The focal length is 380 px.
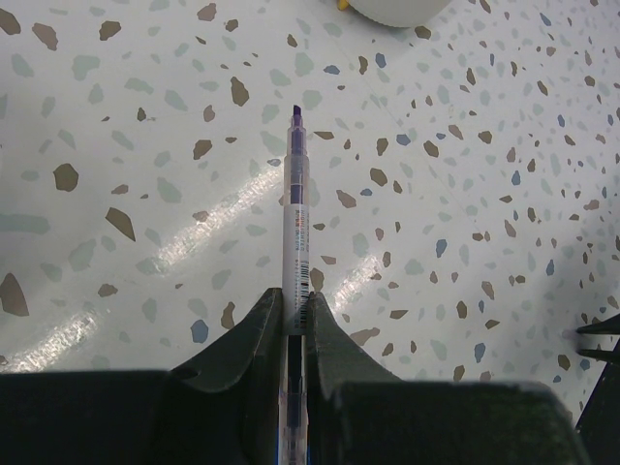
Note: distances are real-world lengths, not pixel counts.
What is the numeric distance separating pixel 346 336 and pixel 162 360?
0.20 meters

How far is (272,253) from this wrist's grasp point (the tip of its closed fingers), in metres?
0.15

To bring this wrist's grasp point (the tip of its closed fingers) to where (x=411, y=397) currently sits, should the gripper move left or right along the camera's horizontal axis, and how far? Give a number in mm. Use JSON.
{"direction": "right", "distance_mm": 16}

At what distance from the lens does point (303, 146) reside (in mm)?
153

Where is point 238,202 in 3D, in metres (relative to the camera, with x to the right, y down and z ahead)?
(-0.059, -0.025, 0.288)

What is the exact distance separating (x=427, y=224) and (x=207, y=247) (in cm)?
19.9

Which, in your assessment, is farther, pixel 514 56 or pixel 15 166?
pixel 514 56

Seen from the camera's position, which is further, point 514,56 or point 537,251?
point 514,56

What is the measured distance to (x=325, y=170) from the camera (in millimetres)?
321

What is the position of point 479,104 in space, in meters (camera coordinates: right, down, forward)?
(0.176, -0.142, 0.406)

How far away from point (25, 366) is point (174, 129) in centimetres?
18.0

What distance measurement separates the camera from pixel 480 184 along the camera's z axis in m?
0.39

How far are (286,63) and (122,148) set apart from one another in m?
0.15

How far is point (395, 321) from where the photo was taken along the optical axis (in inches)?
12.67

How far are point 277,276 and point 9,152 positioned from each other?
193 millimetres

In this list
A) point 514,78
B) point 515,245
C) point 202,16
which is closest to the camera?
point 202,16

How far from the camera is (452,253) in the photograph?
1.172ft

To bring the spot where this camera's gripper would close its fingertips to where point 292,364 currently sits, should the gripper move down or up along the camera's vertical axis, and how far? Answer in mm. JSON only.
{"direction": "down", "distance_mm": 19}

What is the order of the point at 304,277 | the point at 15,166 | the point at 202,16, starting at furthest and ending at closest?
the point at 202,16 → the point at 15,166 → the point at 304,277

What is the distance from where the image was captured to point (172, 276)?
0.26 m

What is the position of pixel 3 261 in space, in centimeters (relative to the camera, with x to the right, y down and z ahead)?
(-19.0, 1.5, 22.7)

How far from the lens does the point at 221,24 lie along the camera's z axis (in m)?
0.31

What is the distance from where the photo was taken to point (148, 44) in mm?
283

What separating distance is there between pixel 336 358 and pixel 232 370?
2.2 cm

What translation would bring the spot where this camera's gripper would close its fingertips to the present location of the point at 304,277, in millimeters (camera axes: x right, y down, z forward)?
(4, -9, -10)

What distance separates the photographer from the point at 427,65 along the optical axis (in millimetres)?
387

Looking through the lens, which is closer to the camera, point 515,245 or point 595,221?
point 515,245
